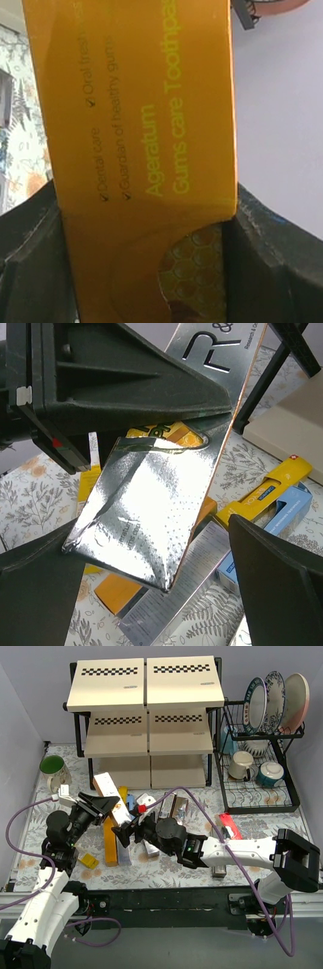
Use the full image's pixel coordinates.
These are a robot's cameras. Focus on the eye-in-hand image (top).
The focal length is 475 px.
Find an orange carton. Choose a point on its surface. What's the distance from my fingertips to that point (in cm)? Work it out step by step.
Where the fingertips would meet: at (148, 177), depth ≈ 14.9 cm
Orange carton: at (127, 31), depth ≈ 9.4 cm
Ahead = object depth − fingertip depth = 9.4 − 14.9 = -5.5 cm
Right of the fingertips ≈ -0.4 cm
Down from the fingertips ≈ -3.5 cm
Total distance = √(ahead² + right² + down²) = √((-5.5)² + (-0.4)² + (-3.5)²) = 6.5 cm
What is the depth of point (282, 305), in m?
0.07
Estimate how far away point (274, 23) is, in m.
0.87
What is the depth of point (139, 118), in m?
0.10
